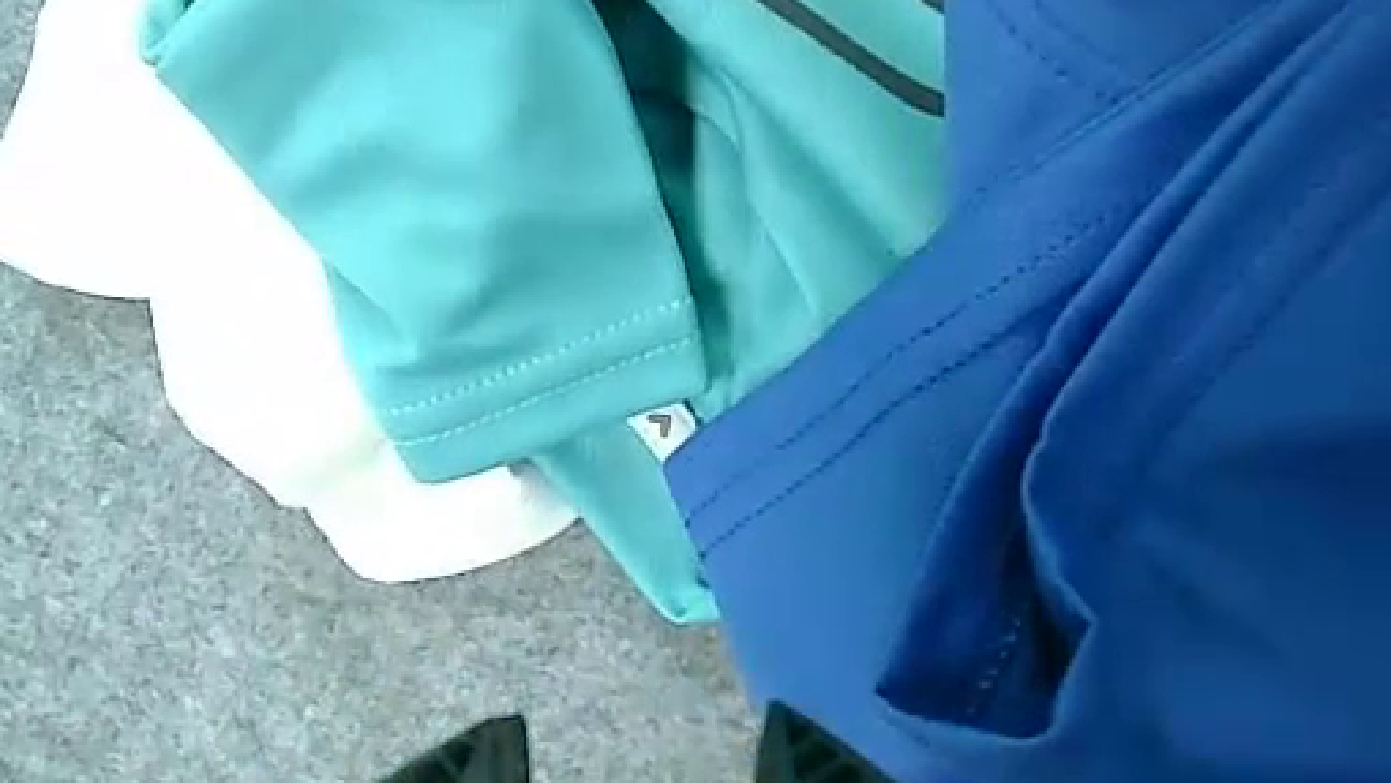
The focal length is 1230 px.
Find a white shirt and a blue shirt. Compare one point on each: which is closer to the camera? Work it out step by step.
White shirt: at (227, 326), depth ≈ 21.9 cm
Blue shirt: at (1206, 432), depth ≈ 16.6 cm
Depths: 16.6 < 21.9
Closer to the camera: blue shirt
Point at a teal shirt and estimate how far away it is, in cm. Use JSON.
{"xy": [527, 132], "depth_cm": 18.9}
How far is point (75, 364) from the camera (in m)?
0.266
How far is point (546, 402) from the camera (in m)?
0.216
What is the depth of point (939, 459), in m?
0.185
